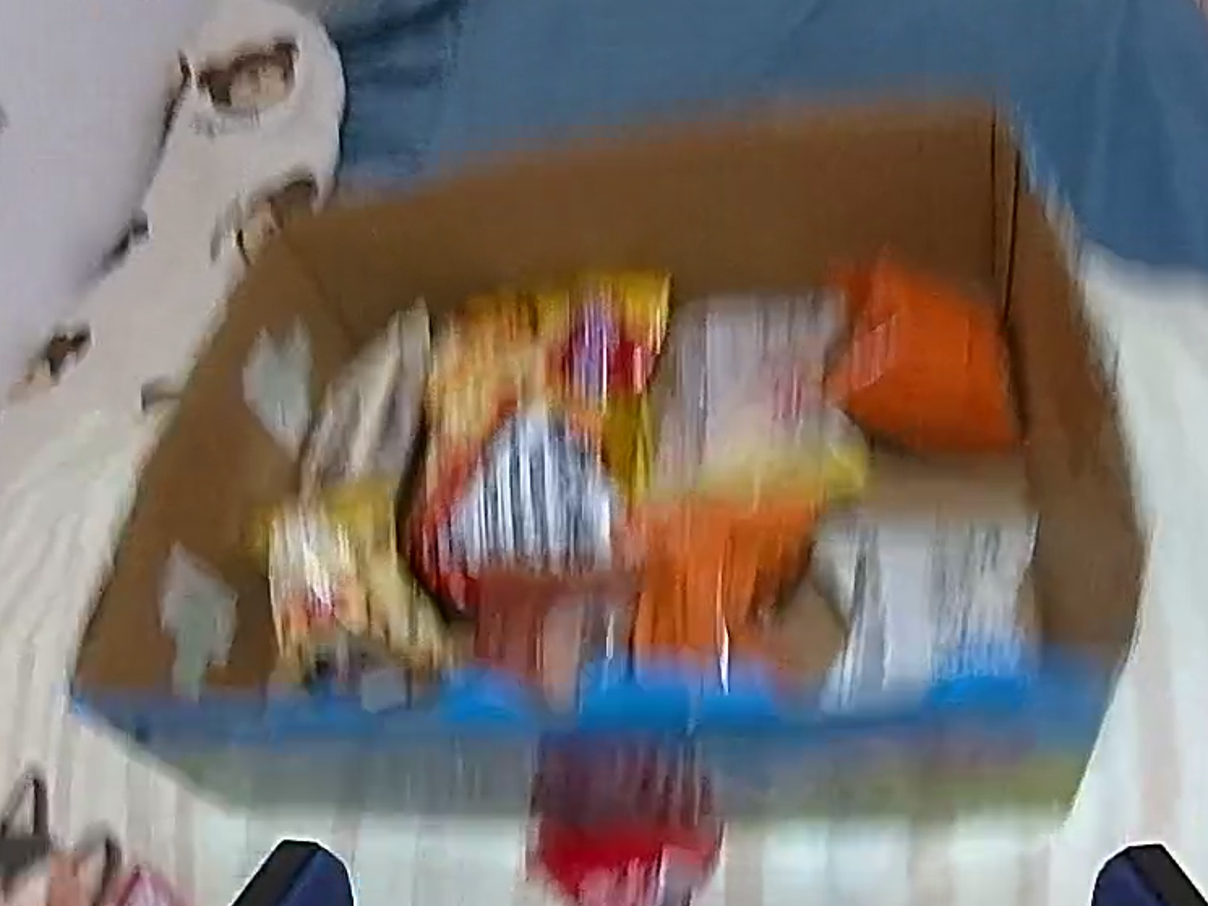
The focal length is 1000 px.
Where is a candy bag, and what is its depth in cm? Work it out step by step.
Position in the image: (918, 371)
Opposite edges: (843, 342), (1008, 373)
Size in the image = √((1008 - 843)² + (373 - 342)²) = 168 px
Physical size ≈ 6.9 cm
Depth = focal length · physical size / size in the image = 1000 · 6.9 / 168 = 41.1 cm
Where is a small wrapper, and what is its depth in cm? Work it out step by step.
Position in the image: (928, 592)
Opposite edges: (839, 607), (1022, 605)
Size in the image = √((1022 - 839)² + (607 - 605)²) = 183 px
Physical size ≈ 6.6 cm
Depth = focal length · physical size / size in the image = 1000 · 6.6 / 183 = 36.1 cm
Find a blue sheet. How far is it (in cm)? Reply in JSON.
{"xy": [1179, 167], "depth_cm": 88.2}
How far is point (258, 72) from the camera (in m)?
1.48
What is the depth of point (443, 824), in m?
0.39
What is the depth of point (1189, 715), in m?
0.36
